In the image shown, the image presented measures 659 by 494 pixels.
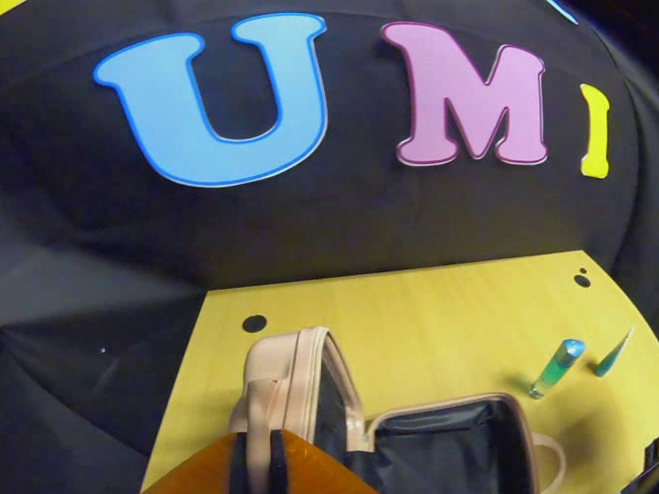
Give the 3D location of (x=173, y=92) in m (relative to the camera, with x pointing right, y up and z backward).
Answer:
(-0.197, 0.254, -0.353)

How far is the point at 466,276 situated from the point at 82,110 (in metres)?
0.833

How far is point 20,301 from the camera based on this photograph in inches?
14.93

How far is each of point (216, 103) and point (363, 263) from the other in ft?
1.470

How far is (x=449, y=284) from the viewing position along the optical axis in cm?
67.5

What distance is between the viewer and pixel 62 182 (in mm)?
392

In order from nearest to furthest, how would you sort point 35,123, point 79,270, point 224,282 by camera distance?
point 35,123
point 79,270
point 224,282

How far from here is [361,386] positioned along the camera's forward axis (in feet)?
1.499

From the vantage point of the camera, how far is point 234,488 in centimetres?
6.8

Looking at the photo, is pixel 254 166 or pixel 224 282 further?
pixel 224 282

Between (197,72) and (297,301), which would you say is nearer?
(197,72)

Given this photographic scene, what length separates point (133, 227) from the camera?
49.3 centimetres

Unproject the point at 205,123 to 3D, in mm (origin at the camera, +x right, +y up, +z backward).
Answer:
(-163, 207, -397)

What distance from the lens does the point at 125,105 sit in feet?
1.123

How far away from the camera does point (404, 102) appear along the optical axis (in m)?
0.444

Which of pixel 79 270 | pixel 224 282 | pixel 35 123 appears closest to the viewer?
pixel 35 123

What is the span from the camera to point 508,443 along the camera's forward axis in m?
0.312

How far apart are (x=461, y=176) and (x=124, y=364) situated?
0.800m

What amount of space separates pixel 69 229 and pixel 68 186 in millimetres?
110

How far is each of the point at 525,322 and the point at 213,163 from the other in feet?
2.211

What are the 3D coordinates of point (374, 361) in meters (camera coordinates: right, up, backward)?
(0.082, -0.213, -0.499)

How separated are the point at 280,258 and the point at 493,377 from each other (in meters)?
0.474

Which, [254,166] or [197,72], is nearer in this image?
[197,72]
